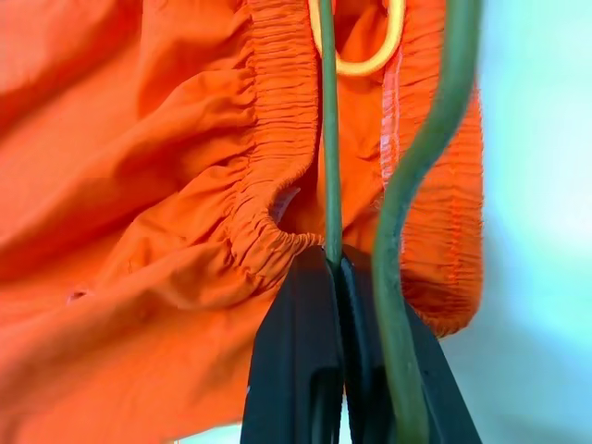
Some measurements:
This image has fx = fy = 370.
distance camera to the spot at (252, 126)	0.116 m
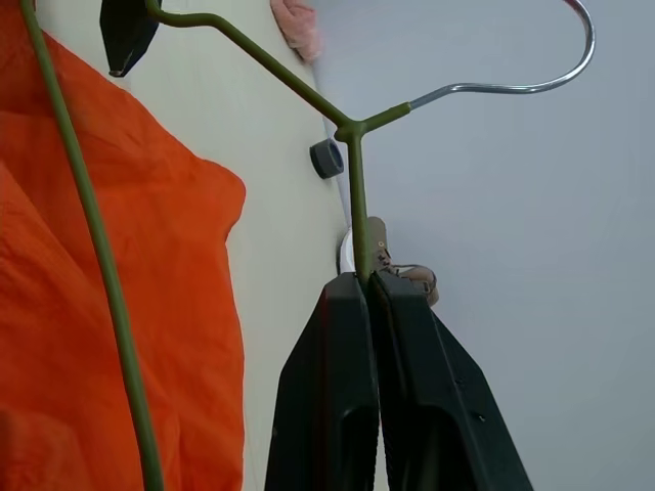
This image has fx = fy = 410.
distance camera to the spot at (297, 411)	0.062 m
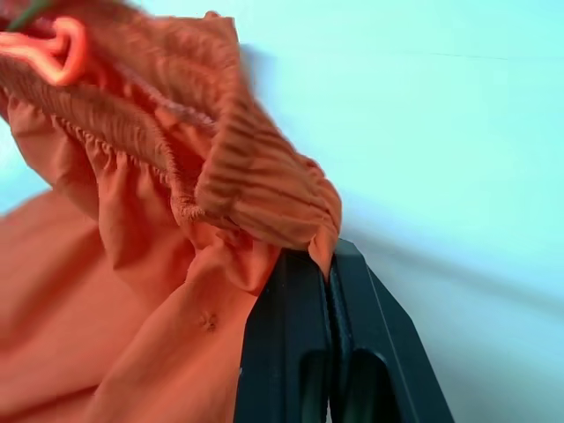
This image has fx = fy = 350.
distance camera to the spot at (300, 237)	0.073 m
